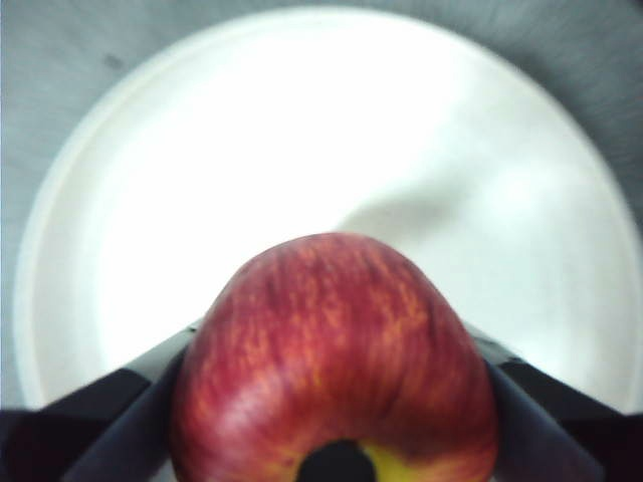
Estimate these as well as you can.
Operator: Pixel (544,124) is how far from the camera? Tell me briefly.
Robot: Somewhere near 13.9 cm.
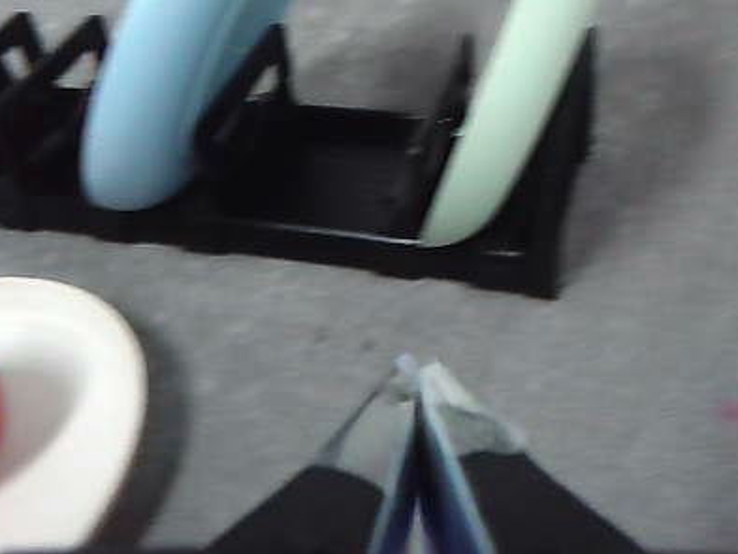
Operator: Pixel (369,409) is how far from the camera? Tell me briefly.
Robot: Somewhere near 11.3 cm.
